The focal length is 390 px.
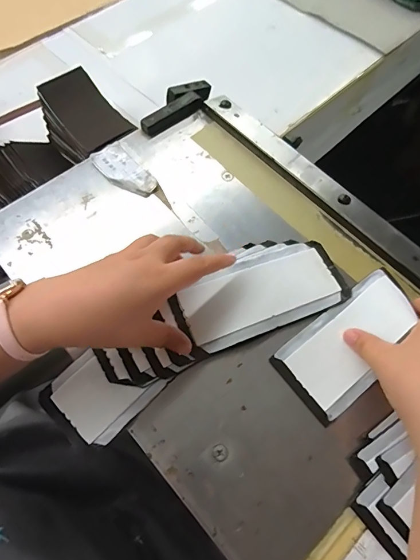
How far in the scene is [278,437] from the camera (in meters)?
0.319

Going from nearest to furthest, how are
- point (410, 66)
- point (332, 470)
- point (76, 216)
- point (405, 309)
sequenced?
point (332, 470) < point (405, 309) < point (76, 216) < point (410, 66)

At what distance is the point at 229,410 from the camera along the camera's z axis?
1.073ft

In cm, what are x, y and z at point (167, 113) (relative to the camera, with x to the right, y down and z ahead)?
(-5.0, -19.5, 45.5)

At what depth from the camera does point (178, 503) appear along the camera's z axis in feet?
1.434

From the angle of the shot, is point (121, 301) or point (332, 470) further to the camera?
point (332, 470)

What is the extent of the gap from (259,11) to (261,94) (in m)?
0.152

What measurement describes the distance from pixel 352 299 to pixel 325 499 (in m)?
0.169

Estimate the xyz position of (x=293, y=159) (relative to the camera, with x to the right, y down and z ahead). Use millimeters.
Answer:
(93, -134, 432)

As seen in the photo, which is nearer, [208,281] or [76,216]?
[208,281]

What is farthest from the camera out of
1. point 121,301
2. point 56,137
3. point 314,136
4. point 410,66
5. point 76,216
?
point 410,66

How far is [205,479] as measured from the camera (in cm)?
30.5

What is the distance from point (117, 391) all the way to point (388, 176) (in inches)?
53.19

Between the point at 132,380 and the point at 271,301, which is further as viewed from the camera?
the point at 271,301

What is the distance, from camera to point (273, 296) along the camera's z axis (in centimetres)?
36.2

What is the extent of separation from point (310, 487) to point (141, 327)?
178 millimetres

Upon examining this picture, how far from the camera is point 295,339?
13.89 inches

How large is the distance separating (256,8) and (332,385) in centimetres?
73.7

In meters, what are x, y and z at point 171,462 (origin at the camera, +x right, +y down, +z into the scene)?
(-0.030, 0.141, 0.309)

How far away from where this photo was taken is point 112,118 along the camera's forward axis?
0.609 metres

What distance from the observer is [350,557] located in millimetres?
287

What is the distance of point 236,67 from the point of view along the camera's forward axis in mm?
760
